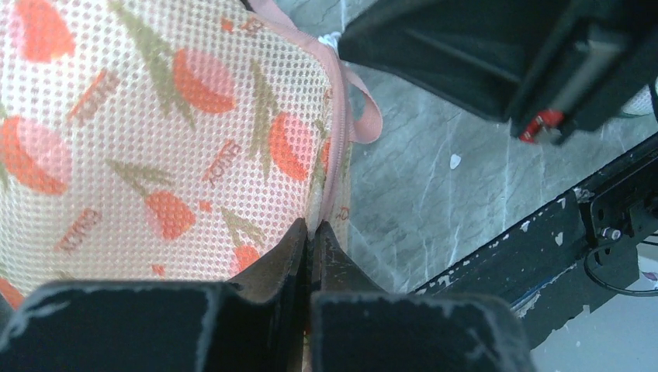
- How much further from the lens than the point at <81, 271> is the point at <368, 140>? [metres] Answer in a sentence.
- In this image, the point at <368, 140> is behind the point at <81, 271> by roughly 0.069 metres.
- What depth does the camera see the point at <423, 100> at? [metres] Answer in a sentence.
- Relative to the camera, the point at <423, 100> sits at a depth of 0.220 metres.
- Is the point at <43, 201> more distant from the camera than 0.06 metres?
- Yes
- Tell me the distance from the viewpoint to the point at <365, 171>. [metres] Answer in a sentence.
- The point at <365, 171> is at a depth of 0.215 metres.
- Give the 3D distance separating the point at <39, 169> and the point at <368, 140>. [metres] Answer in a sentence.
- Taking depth into account, the point at <39, 169> and the point at <368, 140> are 0.162 metres apart.
- So how far away from us is the point at <39, 169> in this picture? [metres] Answer in a sentence.
- The point at <39, 169> sits 0.129 metres from the camera.
